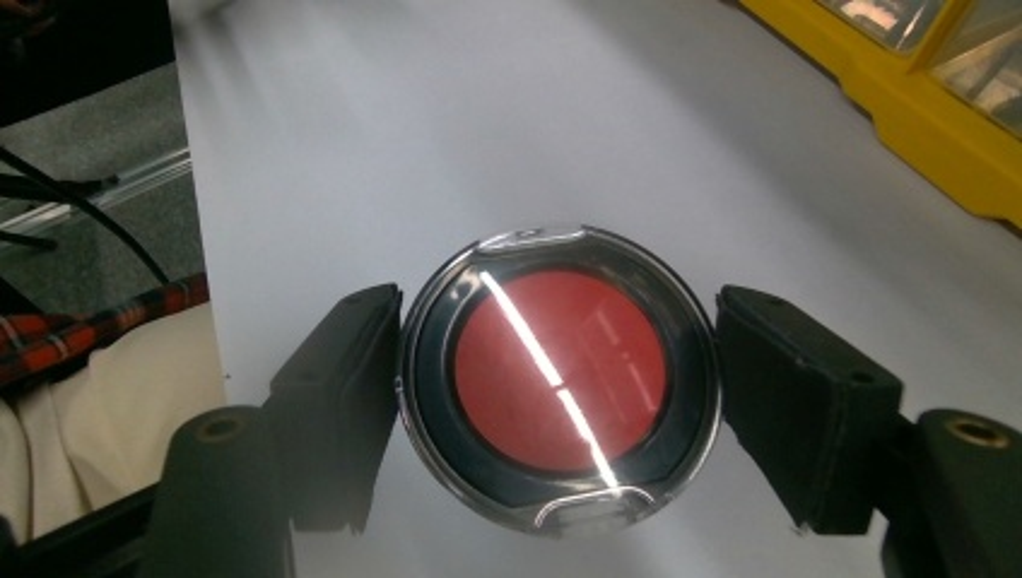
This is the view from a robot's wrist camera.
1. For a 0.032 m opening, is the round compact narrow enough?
no
